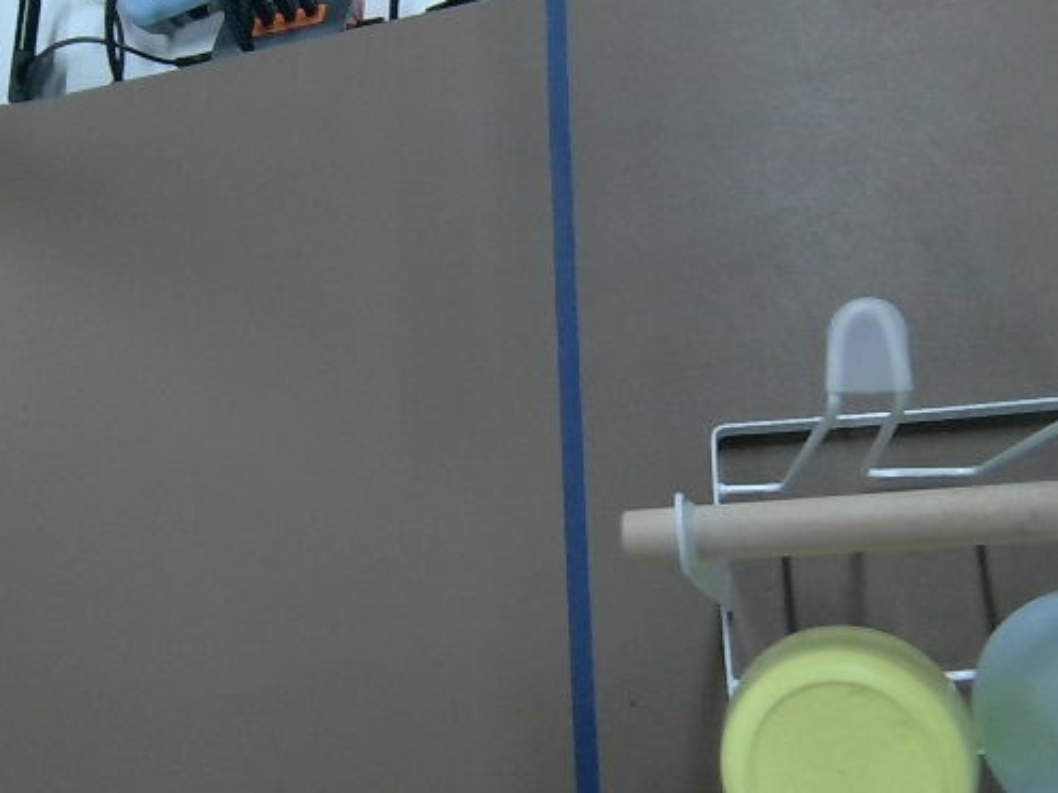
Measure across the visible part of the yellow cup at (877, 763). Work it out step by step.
Real span ≈ 5.8 cm
Edges: (721, 763), (977, 763)
Apparent span = 977 - 721 = 256 px
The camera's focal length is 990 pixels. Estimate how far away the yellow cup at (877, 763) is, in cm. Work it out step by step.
Depth = focal length * real span / apparent span = 990 * 5.8 / 256 = 22.4 cm
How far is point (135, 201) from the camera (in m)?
0.525
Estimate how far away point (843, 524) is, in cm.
22.6
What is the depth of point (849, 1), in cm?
44.1
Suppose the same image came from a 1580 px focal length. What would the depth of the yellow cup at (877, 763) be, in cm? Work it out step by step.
Depth = focal length * real span / apparent span = 1580 * 5.8 / 256 = 35.8 cm
